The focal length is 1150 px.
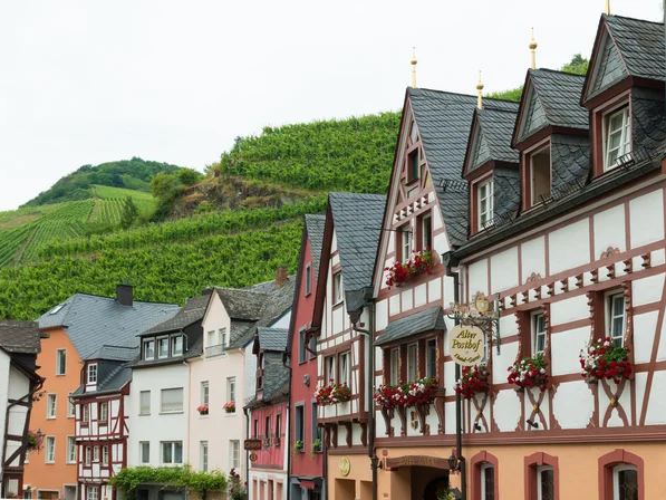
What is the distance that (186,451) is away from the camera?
47466 millimetres

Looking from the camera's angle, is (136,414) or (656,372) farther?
(136,414)

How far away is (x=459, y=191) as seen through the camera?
22595 millimetres

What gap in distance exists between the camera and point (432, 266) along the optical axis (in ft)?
74.1

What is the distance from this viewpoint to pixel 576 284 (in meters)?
17.0

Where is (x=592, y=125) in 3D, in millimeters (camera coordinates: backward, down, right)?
(-16877, -1818, 3800)

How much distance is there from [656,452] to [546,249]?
4251 mm

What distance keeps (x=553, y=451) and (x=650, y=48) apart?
614cm

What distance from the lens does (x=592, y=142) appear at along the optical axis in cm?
1678

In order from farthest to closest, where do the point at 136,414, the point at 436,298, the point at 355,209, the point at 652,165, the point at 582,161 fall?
1. the point at 136,414
2. the point at 355,209
3. the point at 436,298
4. the point at 582,161
5. the point at 652,165

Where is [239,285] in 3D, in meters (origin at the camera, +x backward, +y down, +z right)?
(-78.87, 2.40, -6.40)

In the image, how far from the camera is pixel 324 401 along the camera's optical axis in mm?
28453

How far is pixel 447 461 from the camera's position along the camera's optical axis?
21.1 m

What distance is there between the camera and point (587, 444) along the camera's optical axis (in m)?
16.5

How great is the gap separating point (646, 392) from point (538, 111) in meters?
5.59

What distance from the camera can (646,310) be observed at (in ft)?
49.6

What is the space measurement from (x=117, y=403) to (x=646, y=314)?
39.6 m

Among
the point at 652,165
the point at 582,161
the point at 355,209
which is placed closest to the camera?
the point at 652,165

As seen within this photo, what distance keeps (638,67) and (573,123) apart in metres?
2.31

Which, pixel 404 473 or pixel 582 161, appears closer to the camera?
pixel 582 161

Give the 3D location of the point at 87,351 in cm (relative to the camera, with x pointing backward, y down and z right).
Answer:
(-5643, 494, -1200)

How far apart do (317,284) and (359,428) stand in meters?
5.01
